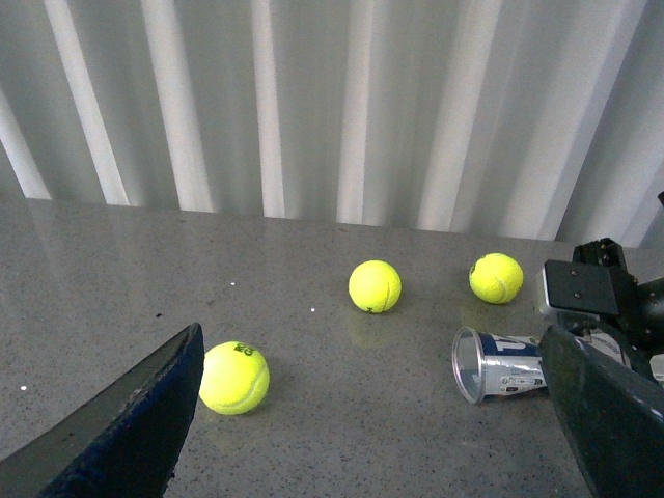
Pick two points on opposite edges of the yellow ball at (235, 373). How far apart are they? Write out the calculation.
Actual span ≈ 6.4 cm
Edges: (229, 414), (241, 342)
Apparent span = √((241 − 229)² + (414 − 342)²) = 73 px
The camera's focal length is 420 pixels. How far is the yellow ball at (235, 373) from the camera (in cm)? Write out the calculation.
Depth = focal length × actual span ÷ apparent span = 420 × 6.4 ÷ 73 = 36.8 cm
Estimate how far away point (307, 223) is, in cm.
74.3
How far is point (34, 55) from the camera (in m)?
0.638
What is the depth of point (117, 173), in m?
0.714
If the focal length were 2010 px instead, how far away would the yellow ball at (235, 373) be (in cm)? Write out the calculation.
Depth = focal length × actual span ÷ apparent span = 2010 × 6.4 ÷ 73 = 176.2 cm
